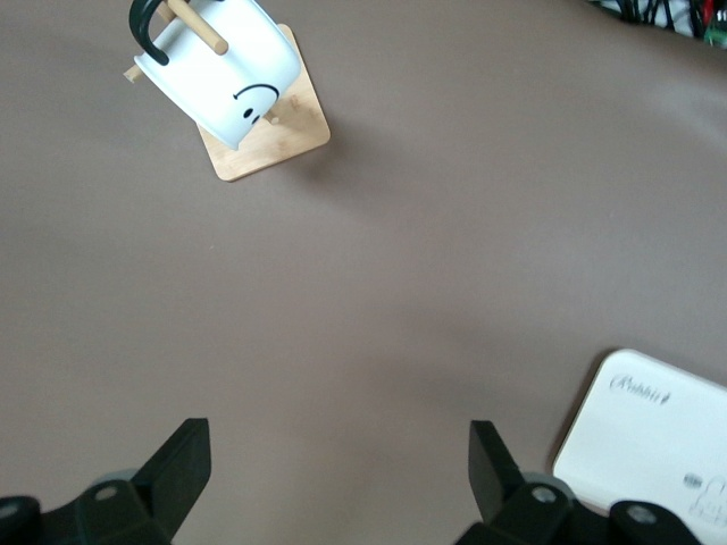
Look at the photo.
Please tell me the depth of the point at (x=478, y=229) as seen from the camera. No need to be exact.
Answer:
0.60 metres
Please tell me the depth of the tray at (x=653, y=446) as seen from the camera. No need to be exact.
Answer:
0.62 metres
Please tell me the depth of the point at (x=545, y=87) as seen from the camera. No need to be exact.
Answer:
0.58 metres
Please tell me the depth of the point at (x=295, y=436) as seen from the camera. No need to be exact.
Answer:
0.62 metres
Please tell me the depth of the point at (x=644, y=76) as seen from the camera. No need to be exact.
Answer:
0.58 metres
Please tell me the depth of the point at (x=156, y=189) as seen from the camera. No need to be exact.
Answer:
0.59 metres
